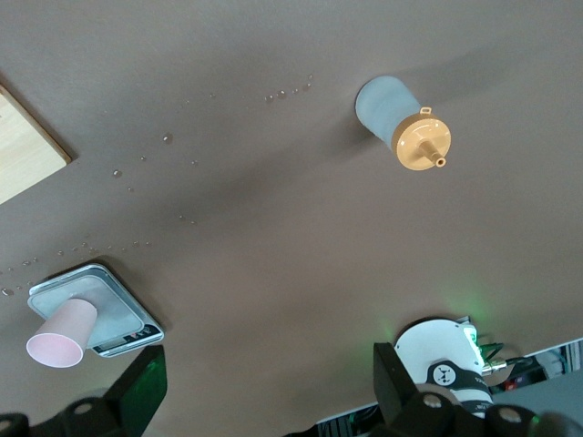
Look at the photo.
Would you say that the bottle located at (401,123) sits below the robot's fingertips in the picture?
No.
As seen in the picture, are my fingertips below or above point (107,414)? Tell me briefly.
The fingertips appear above point (107,414) in the picture.
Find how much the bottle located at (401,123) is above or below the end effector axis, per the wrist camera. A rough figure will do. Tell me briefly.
Looks like 13 cm up.
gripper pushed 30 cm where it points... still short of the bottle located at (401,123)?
No.
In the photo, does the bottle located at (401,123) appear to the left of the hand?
No.
